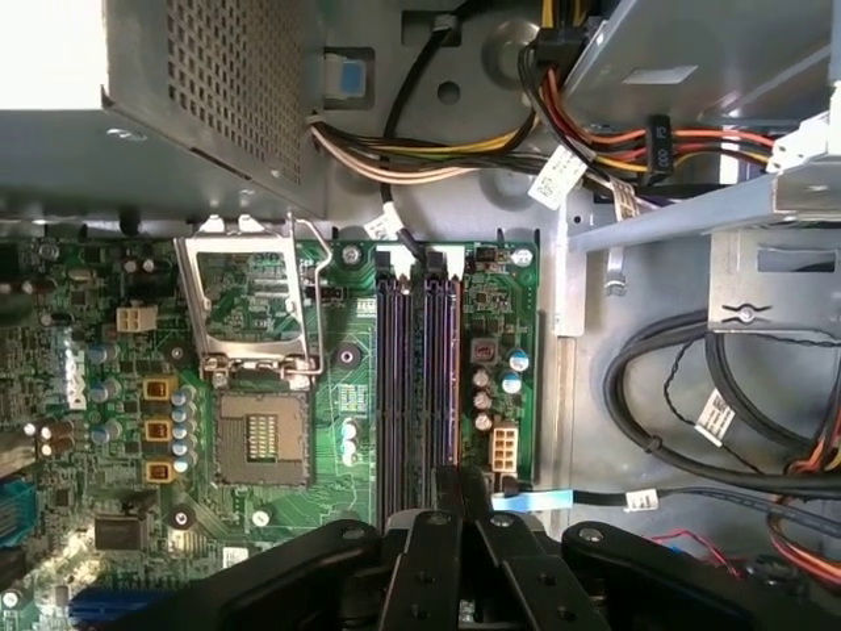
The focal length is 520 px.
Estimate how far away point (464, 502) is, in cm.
13.0
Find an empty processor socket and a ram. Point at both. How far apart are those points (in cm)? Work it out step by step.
Empty processor socket: pixel (256, 434), depth ≈ 22.7 cm
Ram: pixel (455, 408), depth ≈ 21.4 cm
Difference across the image ≈ 8.7 cm
Depth difference = 22.7 − 21.4 = 1.3 cm
Total distance = √(difference across the image² + depth difference²) = √(8.7² + 1.3²) = 8.8 cm
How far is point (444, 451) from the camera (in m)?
0.22
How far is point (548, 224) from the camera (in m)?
0.23
